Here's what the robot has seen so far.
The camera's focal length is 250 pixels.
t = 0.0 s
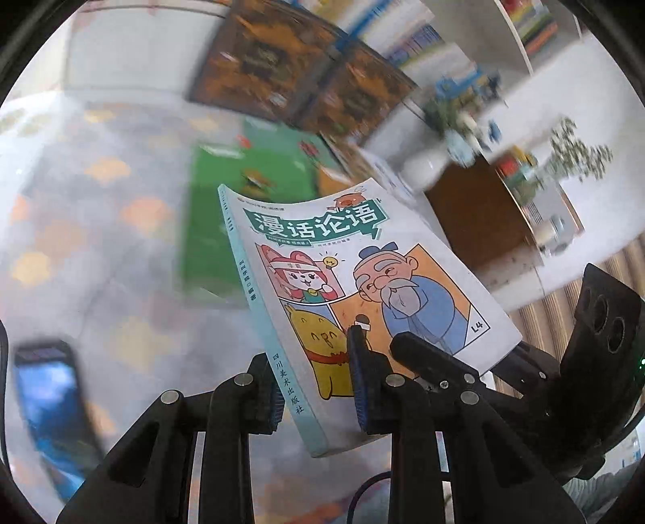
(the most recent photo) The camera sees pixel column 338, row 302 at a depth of 146 mm.
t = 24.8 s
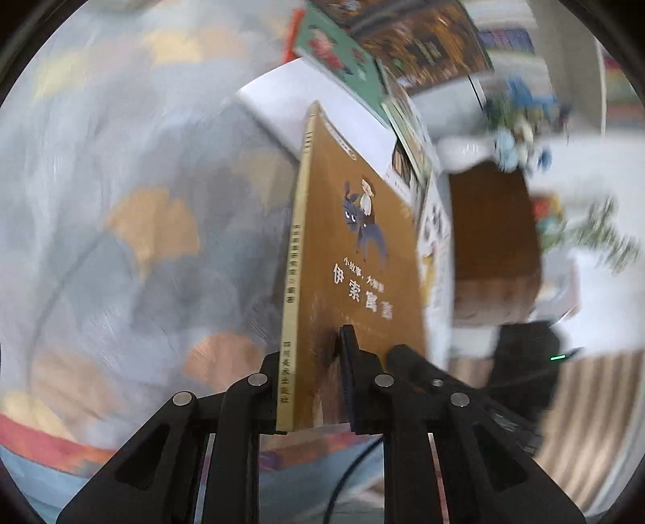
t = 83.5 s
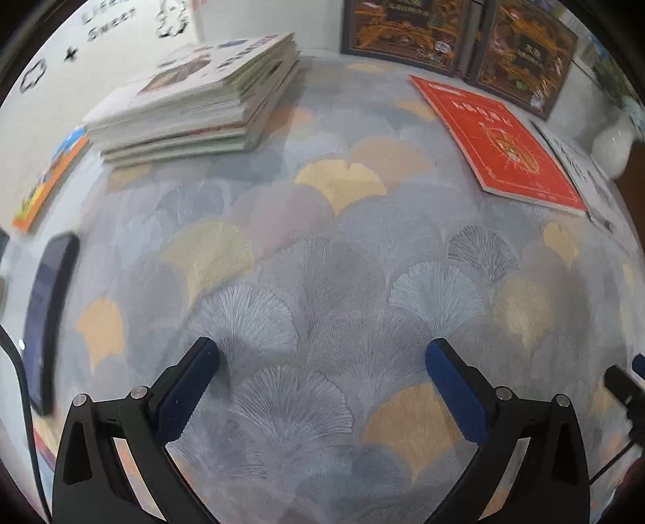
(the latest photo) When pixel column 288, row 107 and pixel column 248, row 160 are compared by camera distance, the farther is pixel column 288, row 107.
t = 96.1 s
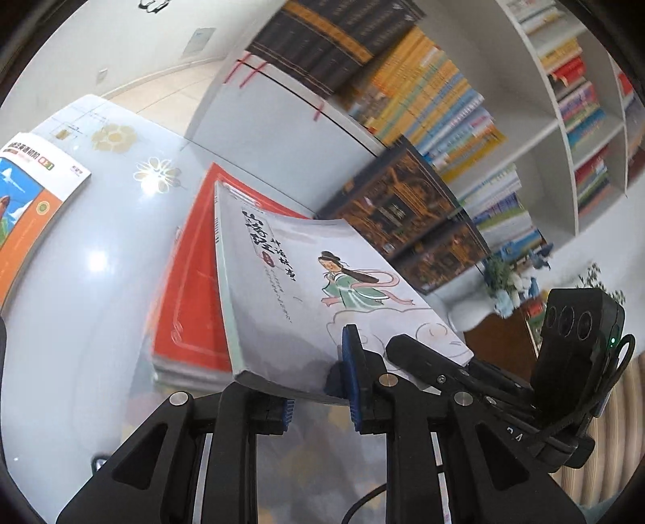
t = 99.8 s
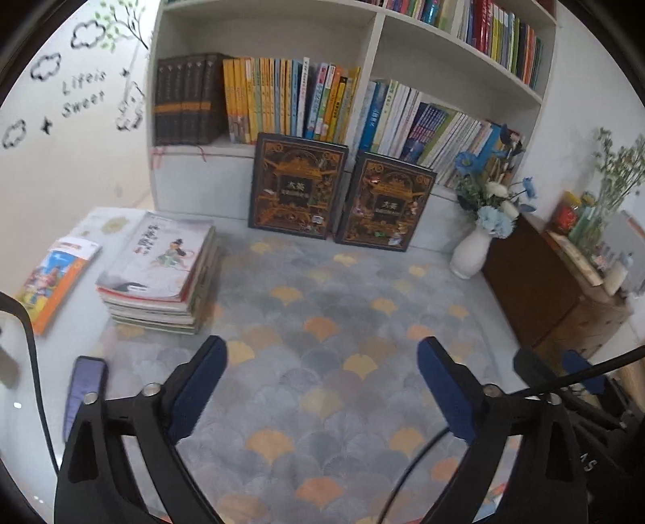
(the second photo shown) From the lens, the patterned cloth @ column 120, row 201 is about 91 mm away.
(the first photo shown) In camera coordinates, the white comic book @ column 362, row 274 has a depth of 164 mm.
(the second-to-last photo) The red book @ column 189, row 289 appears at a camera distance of 168 mm.
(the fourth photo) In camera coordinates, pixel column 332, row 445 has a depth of 246 mm.
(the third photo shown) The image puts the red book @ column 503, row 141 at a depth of 178 mm.
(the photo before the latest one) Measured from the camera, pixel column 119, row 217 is 215 mm away.
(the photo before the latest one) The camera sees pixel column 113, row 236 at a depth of 200 mm.
